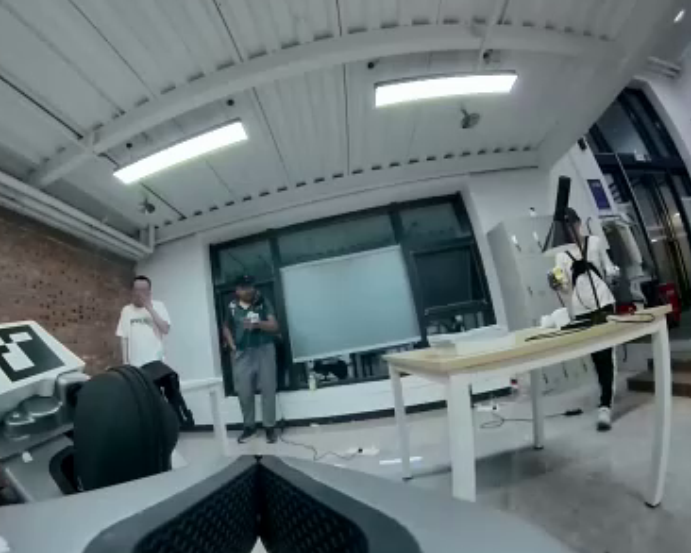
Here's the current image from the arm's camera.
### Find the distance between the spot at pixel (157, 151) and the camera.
2090mm.

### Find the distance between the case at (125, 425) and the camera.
93mm.

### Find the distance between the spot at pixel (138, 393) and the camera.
102mm.

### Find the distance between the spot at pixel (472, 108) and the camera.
2964mm.

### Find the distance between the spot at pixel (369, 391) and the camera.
3345mm.

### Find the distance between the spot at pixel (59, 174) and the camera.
1907mm.

